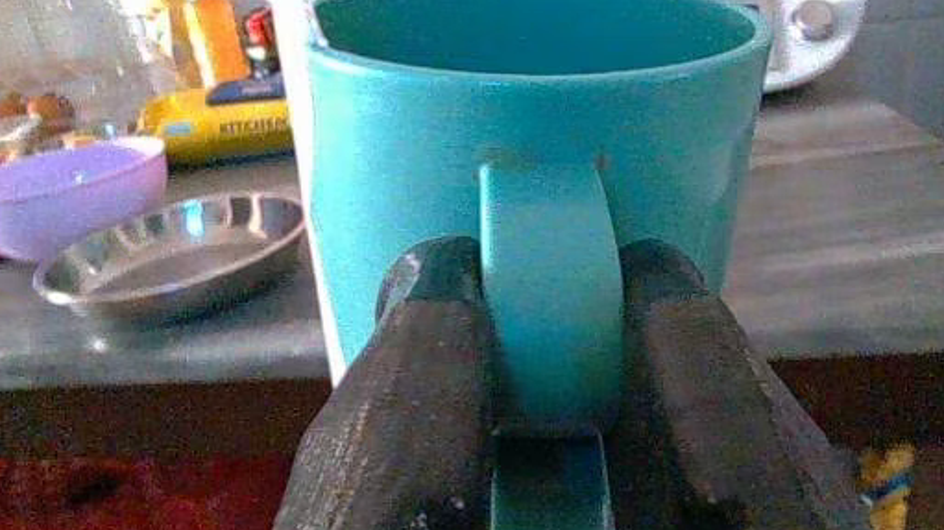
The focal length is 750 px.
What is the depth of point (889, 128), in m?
0.542
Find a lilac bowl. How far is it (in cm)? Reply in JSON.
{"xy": [26, 207], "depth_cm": 47.4}
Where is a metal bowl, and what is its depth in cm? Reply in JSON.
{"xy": [194, 257], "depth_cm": 46.8}
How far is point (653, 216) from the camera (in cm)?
10.2
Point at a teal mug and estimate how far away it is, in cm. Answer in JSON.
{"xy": [551, 119], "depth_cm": 8.8}
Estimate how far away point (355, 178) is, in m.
0.104
